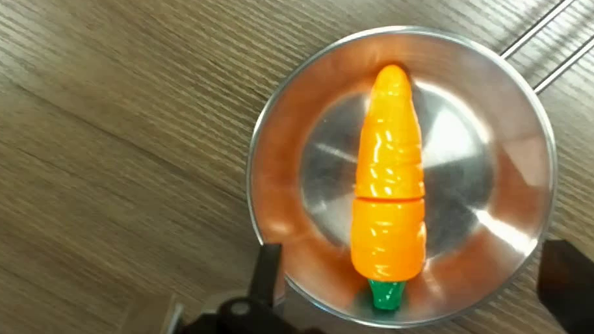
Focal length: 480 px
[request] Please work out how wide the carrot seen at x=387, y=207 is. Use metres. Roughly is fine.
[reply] 0.03
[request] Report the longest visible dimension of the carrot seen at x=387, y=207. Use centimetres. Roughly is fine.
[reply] 11
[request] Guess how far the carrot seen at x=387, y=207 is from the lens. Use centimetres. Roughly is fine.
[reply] 20
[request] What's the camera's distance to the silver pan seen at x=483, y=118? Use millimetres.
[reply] 221
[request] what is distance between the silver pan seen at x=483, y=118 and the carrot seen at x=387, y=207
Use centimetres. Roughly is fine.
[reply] 7
